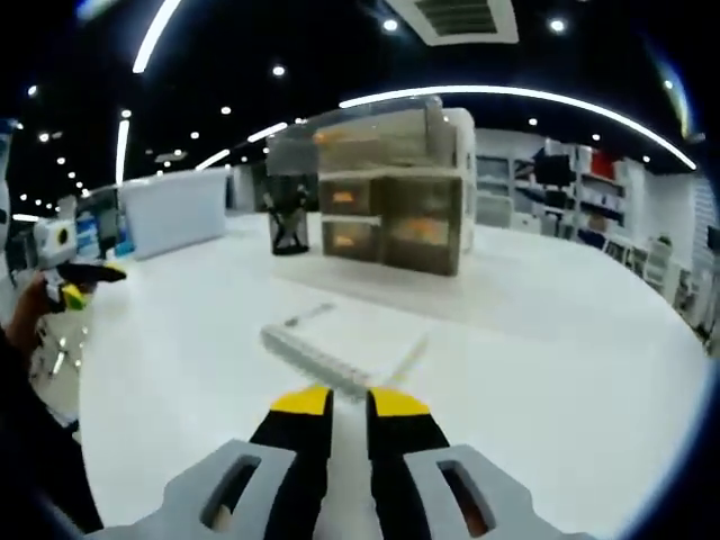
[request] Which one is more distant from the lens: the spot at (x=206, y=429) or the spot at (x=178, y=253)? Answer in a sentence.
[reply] As for the spot at (x=206, y=429) and the spot at (x=178, y=253), the farther away is the spot at (x=178, y=253).
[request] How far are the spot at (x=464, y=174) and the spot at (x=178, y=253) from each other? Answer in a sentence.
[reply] The straight-line distance between the spot at (x=464, y=174) and the spot at (x=178, y=253) is 71.5 centimetres.
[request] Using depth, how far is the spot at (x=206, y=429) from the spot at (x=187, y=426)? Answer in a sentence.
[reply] The spot at (x=206, y=429) and the spot at (x=187, y=426) sit about 1.4 centimetres from each other.
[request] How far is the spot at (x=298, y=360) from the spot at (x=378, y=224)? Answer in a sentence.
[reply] Measured in 3D, the distance from the spot at (x=298, y=360) to the spot at (x=378, y=224) is 23.2 centimetres.
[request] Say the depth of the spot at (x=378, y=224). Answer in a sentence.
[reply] From the viewpoint of this photo, the spot at (x=378, y=224) is 33.3 centimetres away.
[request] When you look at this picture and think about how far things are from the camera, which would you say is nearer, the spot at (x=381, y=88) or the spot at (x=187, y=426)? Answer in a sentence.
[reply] In the depth comparison of the spot at (x=381, y=88) and the spot at (x=187, y=426), the closer one is the spot at (x=187, y=426).
